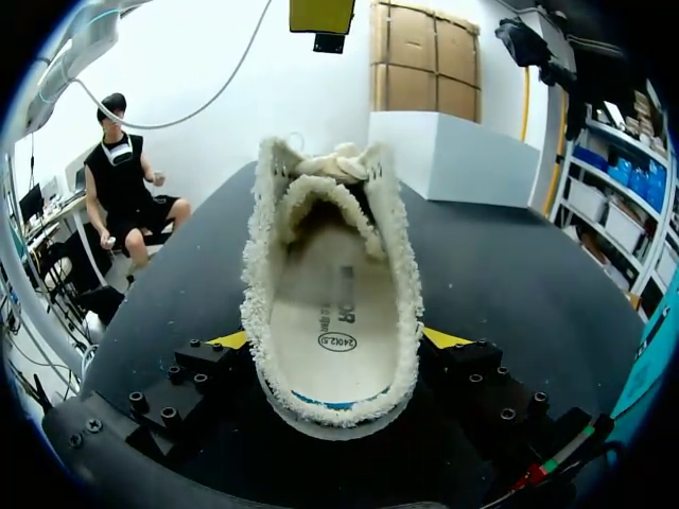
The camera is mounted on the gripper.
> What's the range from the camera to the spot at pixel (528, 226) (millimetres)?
286 millimetres
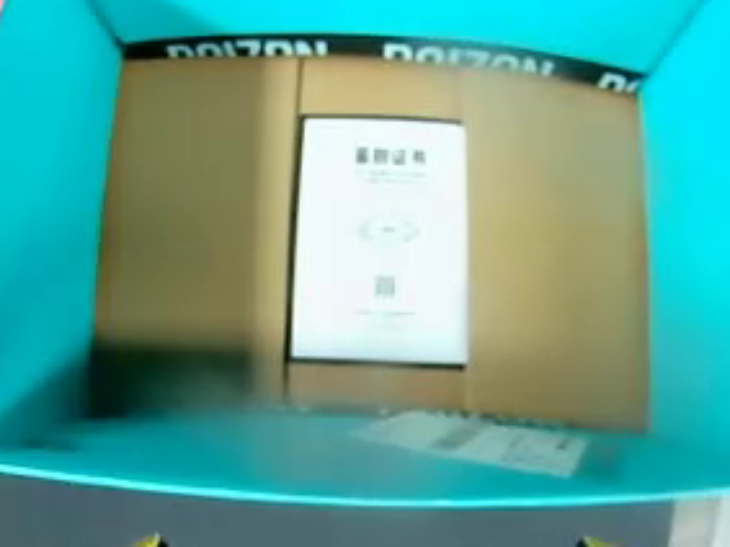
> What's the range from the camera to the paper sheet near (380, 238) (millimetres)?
353 millimetres
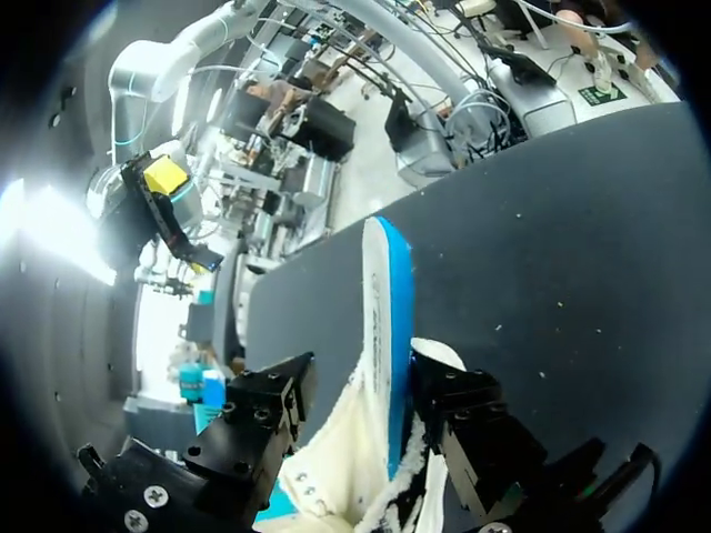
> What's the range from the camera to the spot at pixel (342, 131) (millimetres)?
1878 millimetres
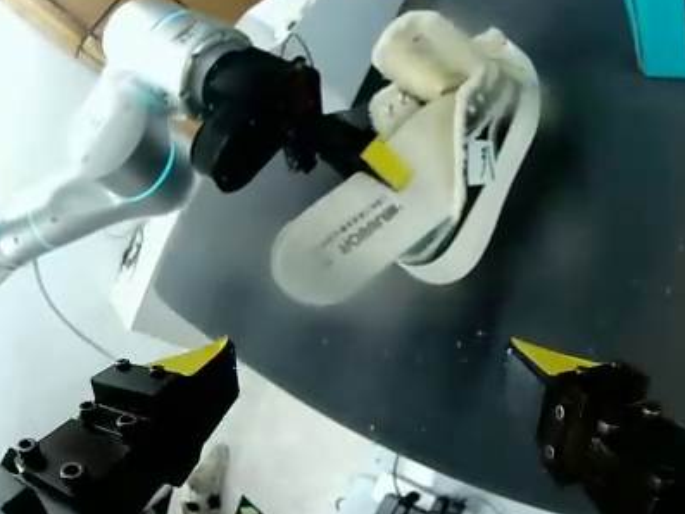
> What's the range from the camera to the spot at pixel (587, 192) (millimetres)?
237 millimetres
